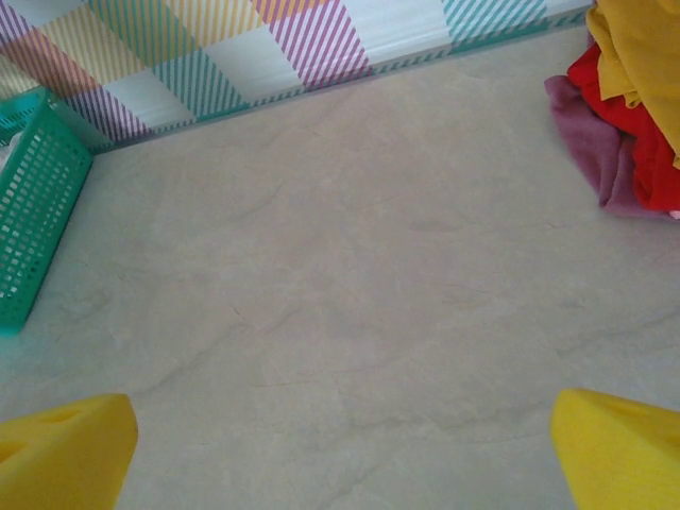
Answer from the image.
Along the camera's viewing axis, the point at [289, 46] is 452 mm out.
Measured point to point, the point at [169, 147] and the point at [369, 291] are 373 mm apart.
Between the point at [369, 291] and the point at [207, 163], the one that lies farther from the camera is the point at [207, 163].
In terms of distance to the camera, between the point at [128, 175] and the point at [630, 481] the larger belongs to the point at [128, 175].
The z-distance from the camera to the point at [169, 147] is 557 mm.
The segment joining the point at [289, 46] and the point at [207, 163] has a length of 165 mm.
